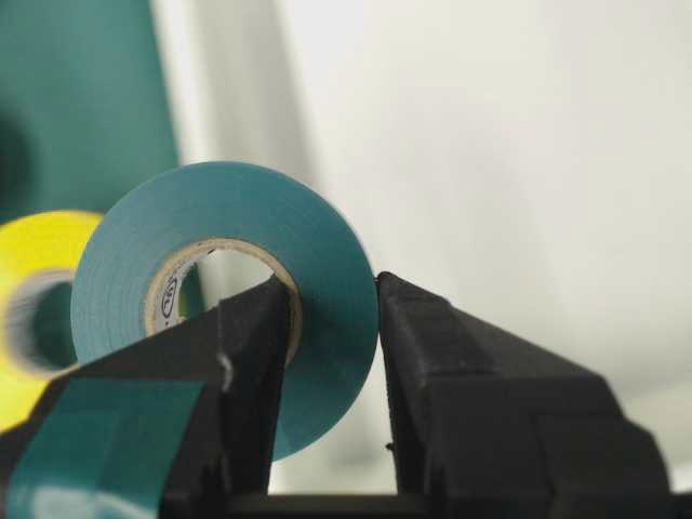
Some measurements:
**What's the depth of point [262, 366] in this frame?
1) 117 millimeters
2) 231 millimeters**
1) 117 millimeters

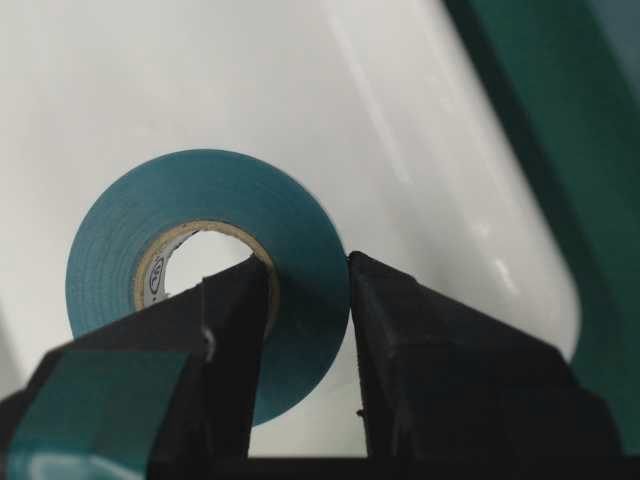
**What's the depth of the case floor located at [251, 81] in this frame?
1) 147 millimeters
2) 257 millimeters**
2) 257 millimeters

